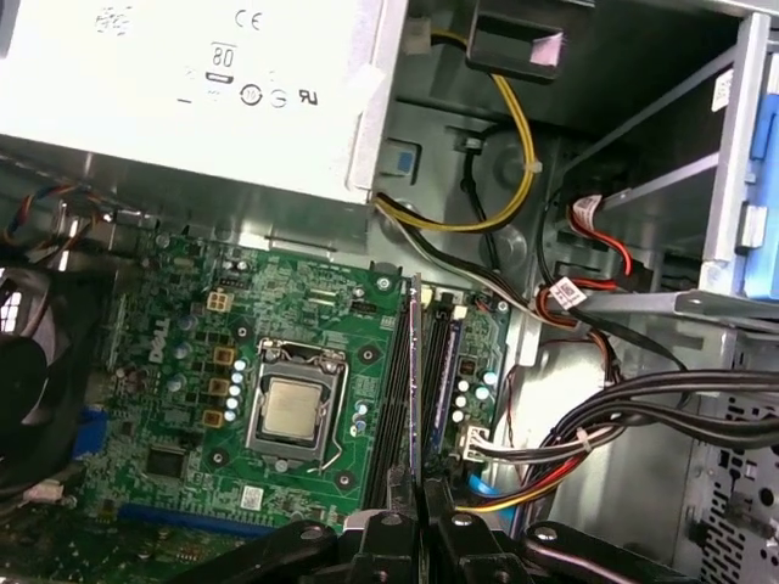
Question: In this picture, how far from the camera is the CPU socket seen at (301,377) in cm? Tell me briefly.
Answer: The depth is 28.0 cm.

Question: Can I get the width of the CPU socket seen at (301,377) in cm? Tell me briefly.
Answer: About 4.9 cm across.

